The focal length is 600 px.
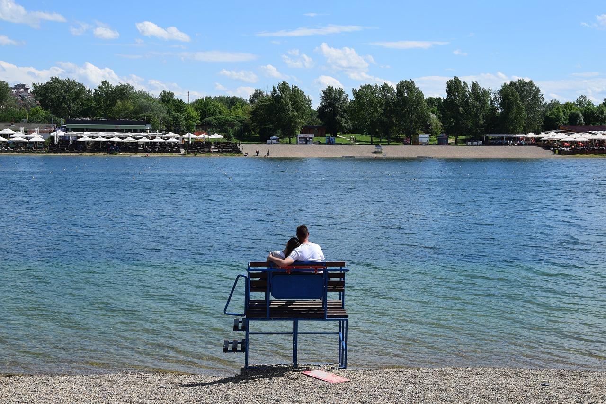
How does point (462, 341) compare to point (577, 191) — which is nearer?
point (462, 341)

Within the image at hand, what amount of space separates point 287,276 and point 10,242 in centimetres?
1916

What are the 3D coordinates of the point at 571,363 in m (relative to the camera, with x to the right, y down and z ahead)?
(5.12, 3.07, 11.51)

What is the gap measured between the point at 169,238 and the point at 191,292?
1039 centimetres

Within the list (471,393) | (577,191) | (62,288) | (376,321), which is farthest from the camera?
(577,191)

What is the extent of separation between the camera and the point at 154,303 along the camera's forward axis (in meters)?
15.5

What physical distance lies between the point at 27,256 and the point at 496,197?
38.0m

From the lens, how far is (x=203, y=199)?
44406mm

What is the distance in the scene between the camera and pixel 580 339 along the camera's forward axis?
12930 millimetres

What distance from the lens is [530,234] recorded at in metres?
28.9

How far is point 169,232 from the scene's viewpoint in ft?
92.7

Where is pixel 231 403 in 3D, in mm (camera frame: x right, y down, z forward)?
(-974, 2756, 8250)

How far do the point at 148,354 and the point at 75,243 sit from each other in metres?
14.6

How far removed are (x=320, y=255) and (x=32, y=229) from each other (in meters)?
22.4

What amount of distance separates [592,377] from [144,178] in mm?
57586

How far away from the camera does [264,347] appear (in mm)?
12242

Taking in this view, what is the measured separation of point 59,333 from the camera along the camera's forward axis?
1306 centimetres

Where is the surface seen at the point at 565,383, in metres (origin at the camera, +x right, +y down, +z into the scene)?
(4.21, 2.91, 9.70)

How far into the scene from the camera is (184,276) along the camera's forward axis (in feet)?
61.0

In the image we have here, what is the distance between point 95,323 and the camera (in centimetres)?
1381

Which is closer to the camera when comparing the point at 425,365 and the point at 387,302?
the point at 425,365

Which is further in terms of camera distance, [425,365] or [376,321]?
[376,321]

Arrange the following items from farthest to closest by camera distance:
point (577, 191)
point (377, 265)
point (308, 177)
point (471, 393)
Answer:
point (308, 177), point (577, 191), point (377, 265), point (471, 393)
